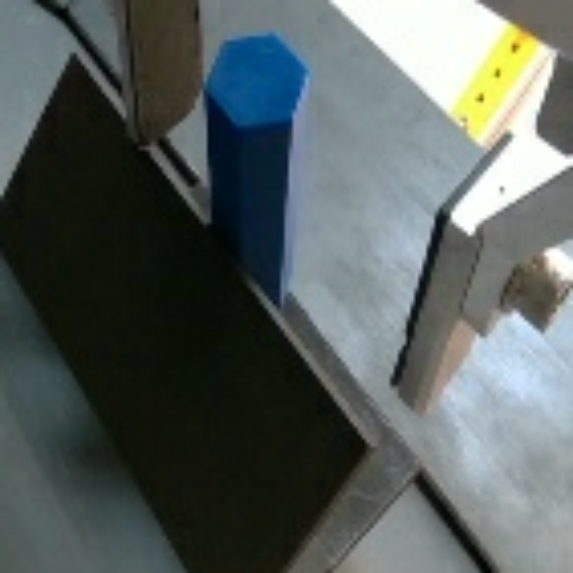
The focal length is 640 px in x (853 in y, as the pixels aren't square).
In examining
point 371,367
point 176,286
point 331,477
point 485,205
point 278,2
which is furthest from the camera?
point 278,2

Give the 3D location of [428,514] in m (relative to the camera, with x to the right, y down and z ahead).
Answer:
(0.076, 0.092, 0.341)

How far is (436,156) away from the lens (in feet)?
1.589

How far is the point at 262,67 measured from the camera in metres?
0.139

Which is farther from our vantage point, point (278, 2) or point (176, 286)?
point (278, 2)

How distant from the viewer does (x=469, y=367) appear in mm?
397

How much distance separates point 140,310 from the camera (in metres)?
0.163

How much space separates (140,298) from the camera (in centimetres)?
16.4

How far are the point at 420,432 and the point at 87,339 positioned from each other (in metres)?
0.247

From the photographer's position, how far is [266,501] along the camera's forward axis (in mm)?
144

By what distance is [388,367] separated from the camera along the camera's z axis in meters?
0.390

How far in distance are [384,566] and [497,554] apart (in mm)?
126

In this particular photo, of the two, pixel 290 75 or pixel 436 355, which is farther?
pixel 290 75

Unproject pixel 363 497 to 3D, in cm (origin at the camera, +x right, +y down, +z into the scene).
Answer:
(2.5, 5.1, 20.3)

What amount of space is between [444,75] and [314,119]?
0.167 m

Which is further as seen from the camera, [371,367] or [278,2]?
[278,2]

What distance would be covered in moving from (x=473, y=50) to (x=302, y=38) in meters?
0.161

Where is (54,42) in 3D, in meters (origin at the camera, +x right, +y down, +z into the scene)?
(-0.158, -0.124, 0.432)

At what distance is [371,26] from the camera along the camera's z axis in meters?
0.614

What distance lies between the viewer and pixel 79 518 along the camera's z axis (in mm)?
133

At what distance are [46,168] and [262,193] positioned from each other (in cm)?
7.4

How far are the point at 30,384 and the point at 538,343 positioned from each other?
1.129ft

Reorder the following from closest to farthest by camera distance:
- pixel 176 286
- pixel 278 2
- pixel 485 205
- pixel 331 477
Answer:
1. pixel 485 205
2. pixel 331 477
3. pixel 176 286
4. pixel 278 2
